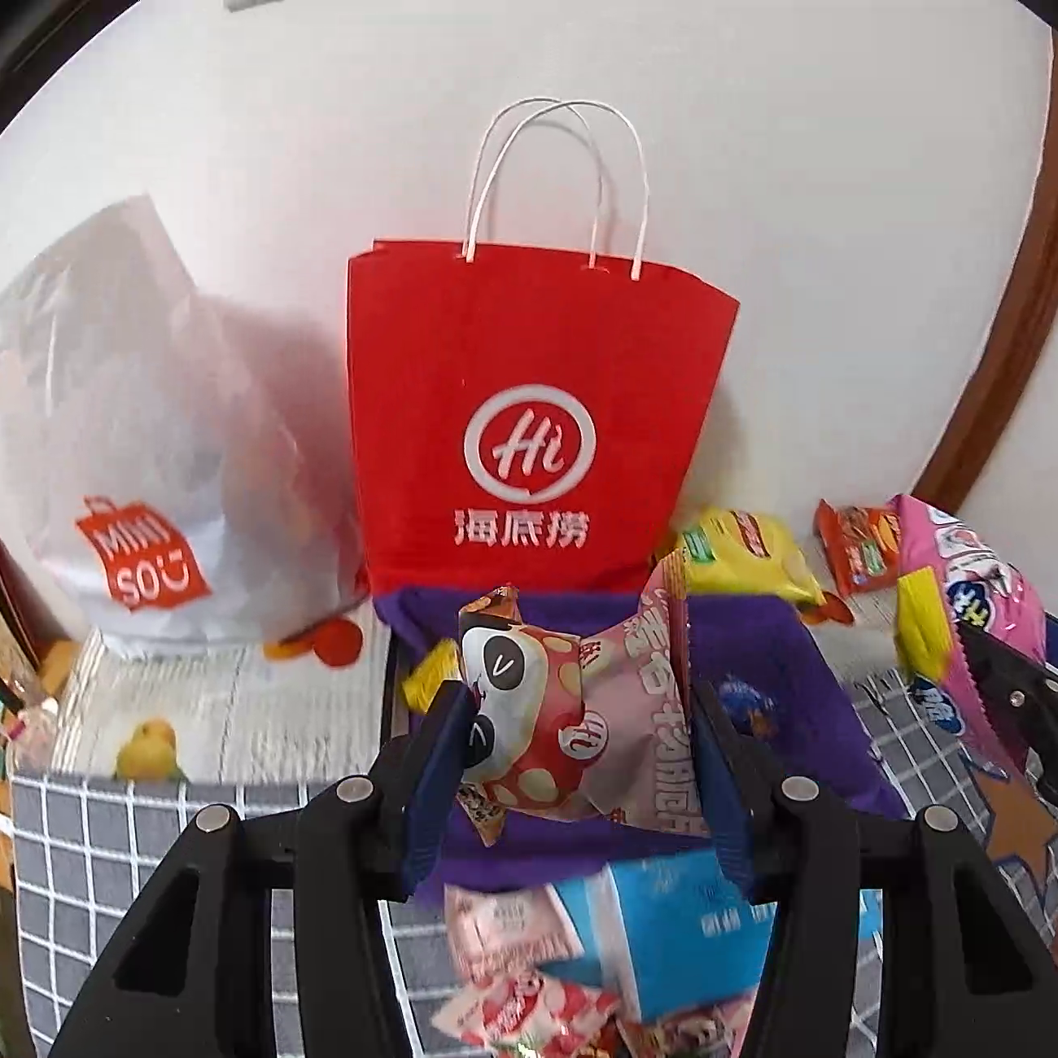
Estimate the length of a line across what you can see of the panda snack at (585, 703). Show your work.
Physical size: about 4.6 cm
Endpoints: (478, 713), (686, 694)
Size in the image = sqrt((686 - 478)^2 + (713 - 694)^2) = 209 px
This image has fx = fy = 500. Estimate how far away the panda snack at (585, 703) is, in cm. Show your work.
Distance = focal length * physical size / size in the image = 500 * 4.6 / 209 = 11.0 cm
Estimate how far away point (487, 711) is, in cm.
10.7
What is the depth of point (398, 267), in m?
0.214
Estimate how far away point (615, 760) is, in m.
0.102
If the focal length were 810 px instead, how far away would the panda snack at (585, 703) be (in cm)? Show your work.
Distance = focal length * physical size / size in the image = 810 * 4.6 / 209 = 17.8 cm
